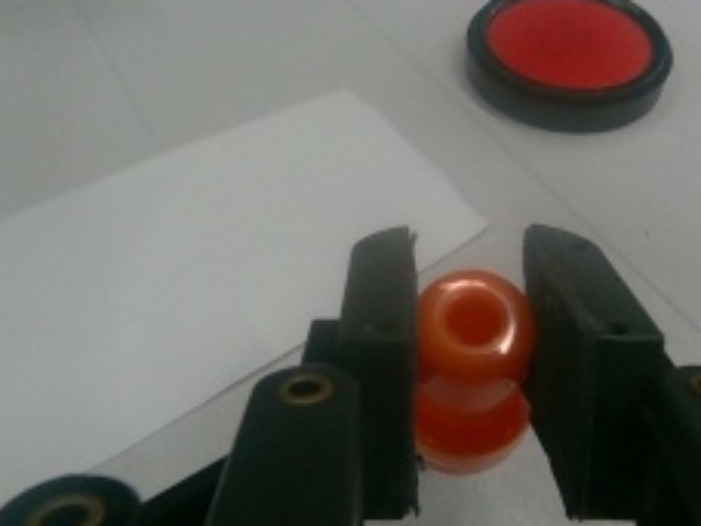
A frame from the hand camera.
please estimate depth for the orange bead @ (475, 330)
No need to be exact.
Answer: 9 cm.
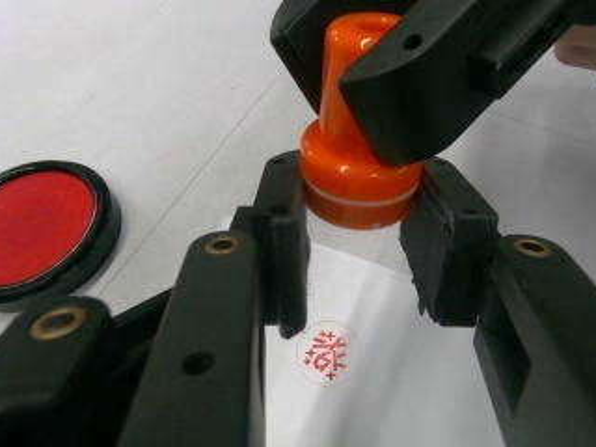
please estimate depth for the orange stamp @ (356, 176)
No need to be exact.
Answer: 8 cm.
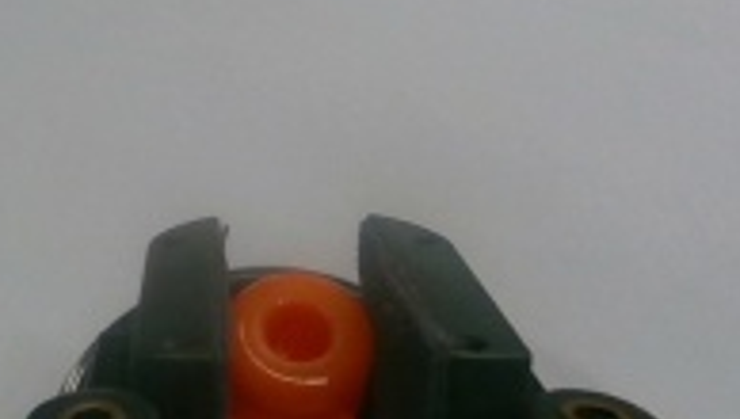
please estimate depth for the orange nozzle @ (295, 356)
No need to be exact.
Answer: 9 cm.
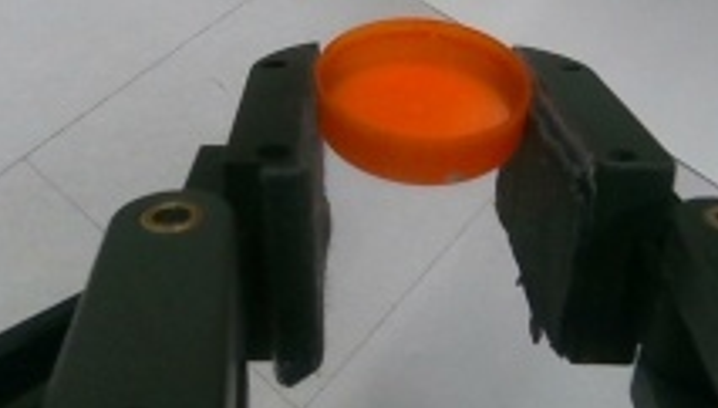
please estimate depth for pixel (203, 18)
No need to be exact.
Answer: 21 cm.
